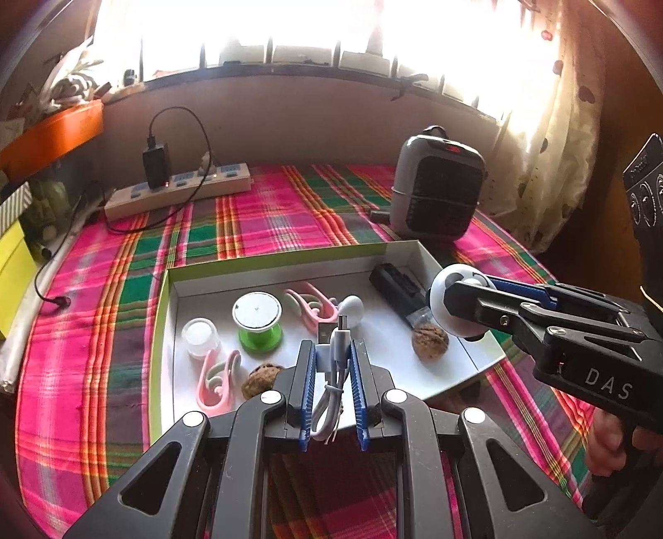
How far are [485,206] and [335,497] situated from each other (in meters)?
0.856

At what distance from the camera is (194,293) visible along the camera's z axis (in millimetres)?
202

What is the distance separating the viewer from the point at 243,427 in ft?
0.207

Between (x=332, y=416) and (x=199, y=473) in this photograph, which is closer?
(x=199, y=473)

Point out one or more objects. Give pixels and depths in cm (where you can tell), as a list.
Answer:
- white cable (336, 356)
- box (265, 265): 21.1 cm
- power strip (178, 193): 31.8 cm

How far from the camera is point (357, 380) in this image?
8.8cm

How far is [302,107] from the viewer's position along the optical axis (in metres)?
0.429

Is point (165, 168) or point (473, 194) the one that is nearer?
point (473, 194)

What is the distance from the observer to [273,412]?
73mm

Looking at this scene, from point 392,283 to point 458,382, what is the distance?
0.106 metres

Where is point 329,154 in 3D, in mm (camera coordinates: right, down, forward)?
(-4, -281, 513)

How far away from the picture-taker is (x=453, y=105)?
49.2cm

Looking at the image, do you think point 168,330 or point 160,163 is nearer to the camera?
point 168,330

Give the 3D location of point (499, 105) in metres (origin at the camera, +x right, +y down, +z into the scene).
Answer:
(0.514, -0.536, 0.510)

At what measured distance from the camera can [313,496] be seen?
11.0 cm

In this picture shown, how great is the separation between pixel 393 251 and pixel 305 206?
0.524ft

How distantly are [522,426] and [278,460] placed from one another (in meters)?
0.195

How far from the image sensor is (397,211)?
0.293 meters
